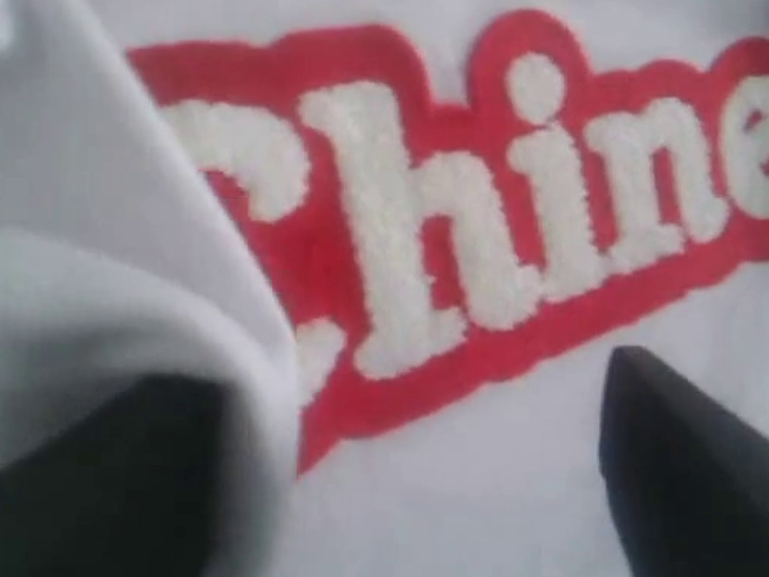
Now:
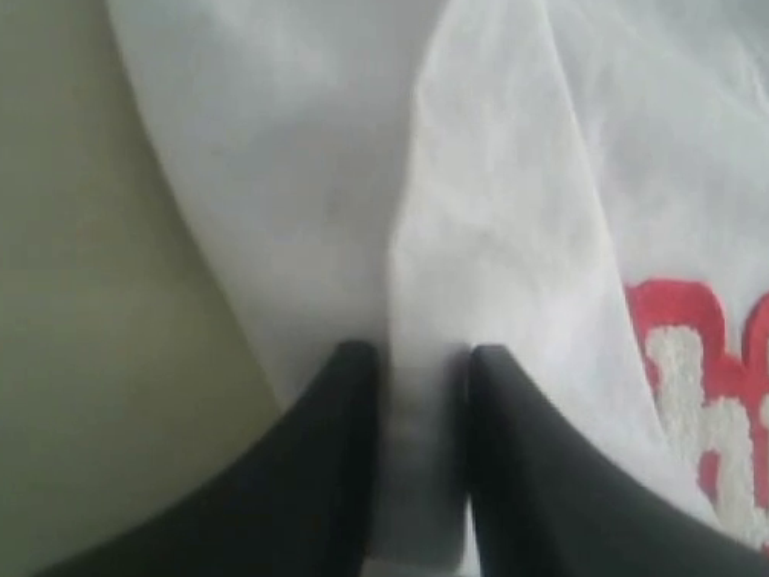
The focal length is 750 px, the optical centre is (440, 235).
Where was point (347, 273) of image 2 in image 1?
out of view
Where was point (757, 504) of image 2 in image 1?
[523, 261]
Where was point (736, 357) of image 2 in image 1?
[457, 103]
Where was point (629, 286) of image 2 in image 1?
[253, 48]
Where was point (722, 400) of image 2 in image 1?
[439, 156]
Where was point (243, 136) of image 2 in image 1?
out of view
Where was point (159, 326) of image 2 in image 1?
out of view
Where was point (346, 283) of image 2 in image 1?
out of view
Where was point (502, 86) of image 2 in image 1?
out of view
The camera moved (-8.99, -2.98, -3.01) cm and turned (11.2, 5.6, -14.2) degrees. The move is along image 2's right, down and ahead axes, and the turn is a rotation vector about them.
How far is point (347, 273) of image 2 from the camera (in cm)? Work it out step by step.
Match in image 1: out of view, so can't triangulate
Depth by eye: about 13.2 cm
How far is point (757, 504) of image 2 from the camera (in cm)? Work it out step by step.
Match in image 1: (523, 261)
Lens distortion: small
With the camera's turn undone = (523, 261) rotated by (-11.2, -5.6, 14.2) degrees = (424, 420)
Disparity in x = 424 - 757 = -333 px
Pixels from centre = 424 - 440 = -16 px
Depth = (focal length * move right - pixels from centre * move ahead) / disparity = (750 * (-8.99) - (-16) * (-3.01)) / (-333) = (-6742.5 - 48.16) / (-333) = -6790.66 / (-333) = 20.4 cm
